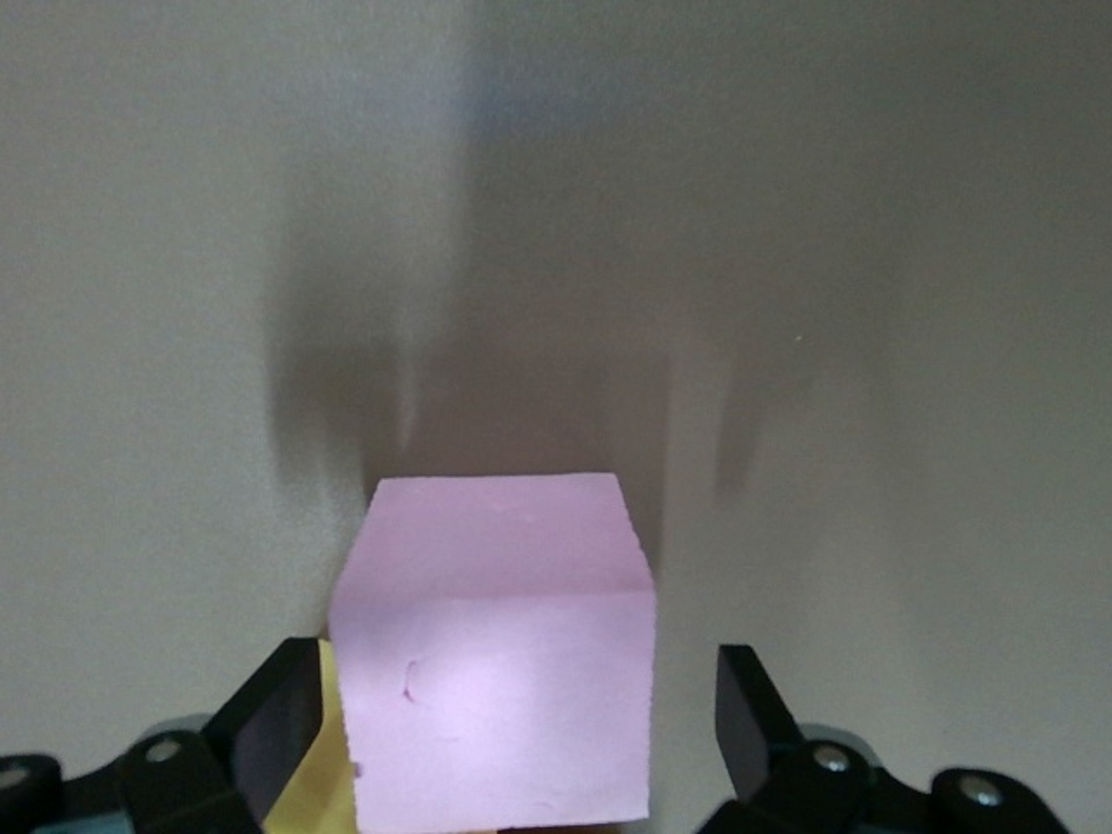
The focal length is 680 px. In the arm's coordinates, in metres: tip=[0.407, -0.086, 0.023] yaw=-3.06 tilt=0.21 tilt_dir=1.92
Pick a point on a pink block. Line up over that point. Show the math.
Pink block: pixel (492, 617)
Spot straight below the gripper: (519, 679)
Gap right in the picture ≈ -0.003 m
Gap up in the picture ≈ 0.034 m
Picture right, in the arm's axes = (cos(yaw), sin(yaw)) = (cos(-3.06), sin(-3.06)) = (-0.997, -0.082)
Picture up, in the arm's axes = (-sin(yaw), cos(yaw)) = (0.082, -0.997)
Move = gap right × picture right + gap up × picture up = -0.003 × (-0.997, -0.082) + 0.034 × (0.082, -0.997) = (0.006, -0.034) m
Goal = tip + move = (0.407, -0.086) + (0.006, -0.034) = (0.413, -0.120) m
Length of the move = √(0.006² + (-0.034)²) = 0.035 m
Lined up to begin with (within 0.02 m)? 0.035 ≥ 0.02, so no
